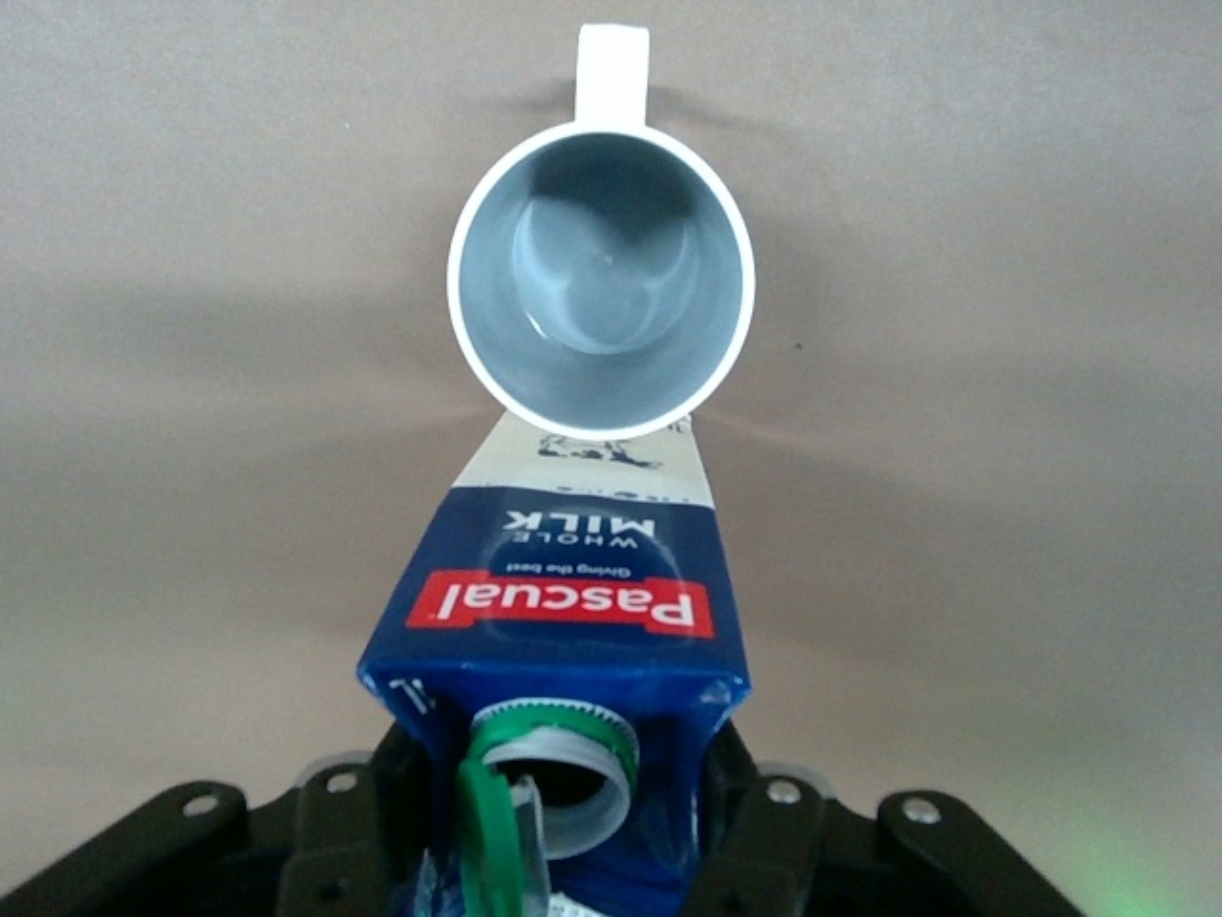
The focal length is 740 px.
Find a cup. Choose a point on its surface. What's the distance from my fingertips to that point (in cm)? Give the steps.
Where the fingertips would meet: pixel (570, 746), depth ≈ 16.4 cm
Cup: pixel (602, 279), depth ≈ 28.1 cm
Forward = object depth − fingertip depth = 28.1 − 16.4 = 11.7 cm
Right of the fingertips ≈ 0.5 cm
Down from the fingertips ≈ -13.3 cm
Distance = √(forward² + right² + down²) = √(11.7² + 0.5² + (-13.3)²) = 17.7 cm
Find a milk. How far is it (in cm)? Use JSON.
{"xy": [566, 595], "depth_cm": 15.3}
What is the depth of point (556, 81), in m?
0.261
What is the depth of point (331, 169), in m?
0.271
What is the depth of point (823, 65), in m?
0.259
